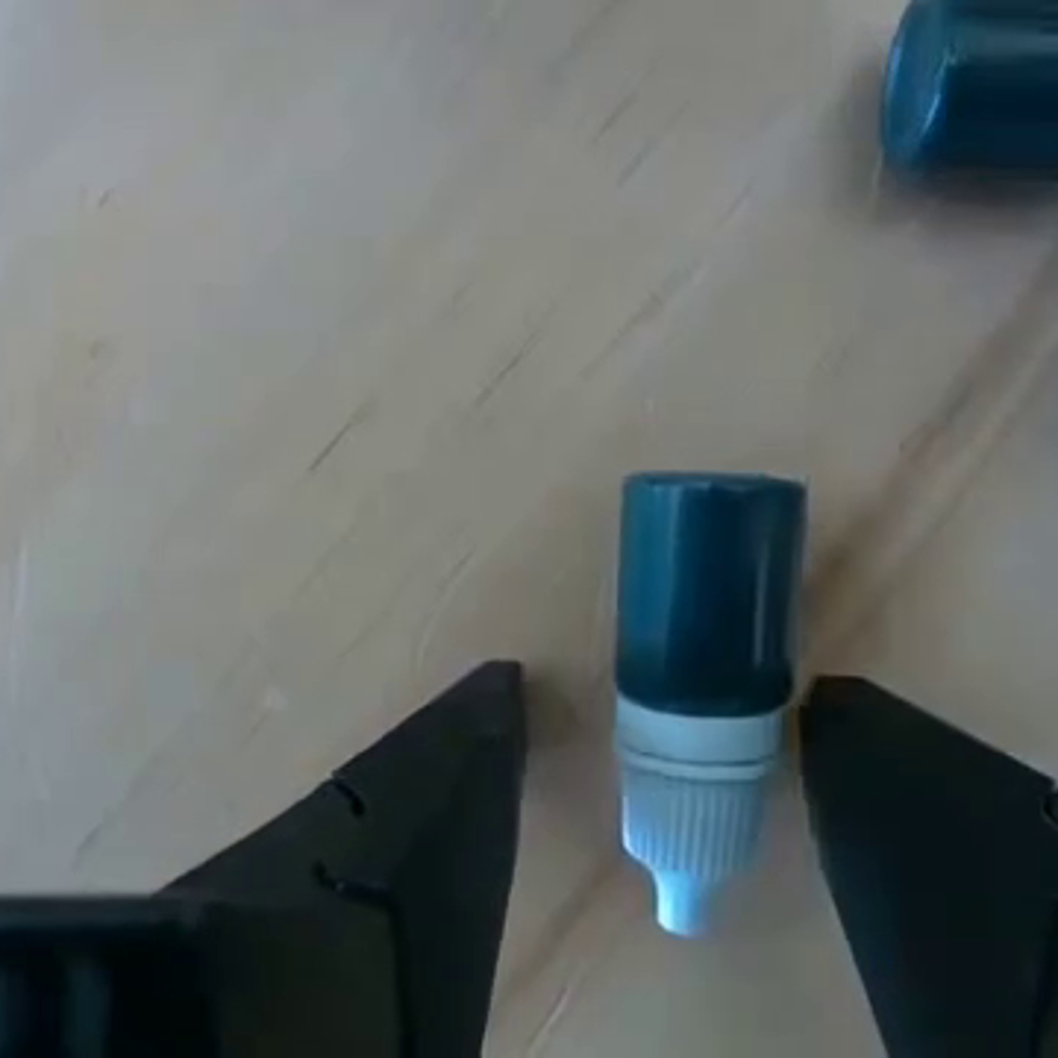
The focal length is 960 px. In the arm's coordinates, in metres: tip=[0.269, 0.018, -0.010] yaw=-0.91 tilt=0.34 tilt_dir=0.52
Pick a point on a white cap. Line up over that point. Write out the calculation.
White cap: pixel (695, 809)
Where the gripper would land: (666, 704)
Offset right in the image: about 0.001 m
Offset up in the image: about -0.007 m
Image right, in the arm's axes = (cos(yaw), sin(yaw)) = (cos(-0.91), sin(-0.91)) = (0.614, -0.790)
Image up, in the arm's axes = (-sin(yaw), cos(yaw)) = (0.790, 0.614)
Move = offset right * image right + offset up * image up = 0.001 * (0.614, -0.790) + (-0.007) * (0.790, 0.614) = (-0.005, -0.005) m
New position = tip + move = (0.269, 0.018) + (-0.005, -0.005) = (0.264, 0.013) m
Length of the move = sqrt((-0.005)^2 + (-0.005)^2) = 0.007 m
Lined up before the move (within 0.02 m)? 0.007 < 0.02, so yes
